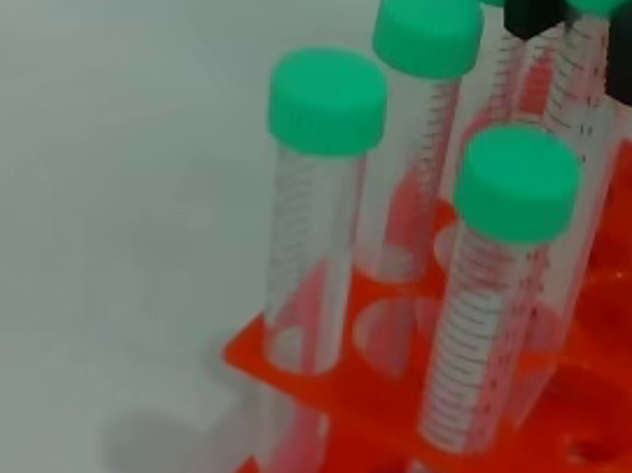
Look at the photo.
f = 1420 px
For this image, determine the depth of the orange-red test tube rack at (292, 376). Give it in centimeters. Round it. 28
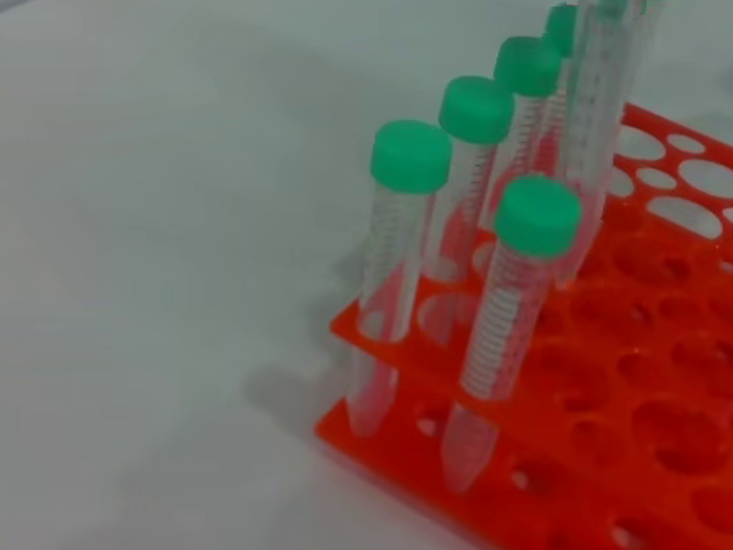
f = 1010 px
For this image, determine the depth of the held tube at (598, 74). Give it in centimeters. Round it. 29
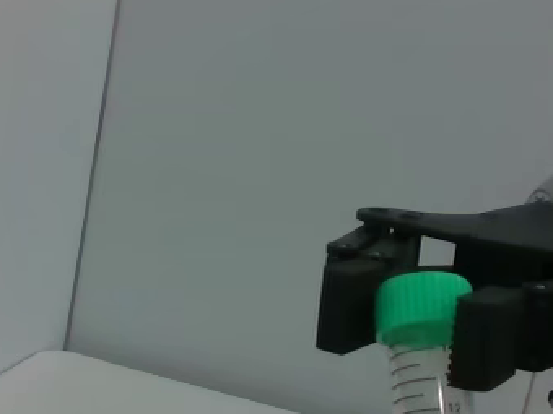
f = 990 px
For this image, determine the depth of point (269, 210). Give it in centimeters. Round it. 82
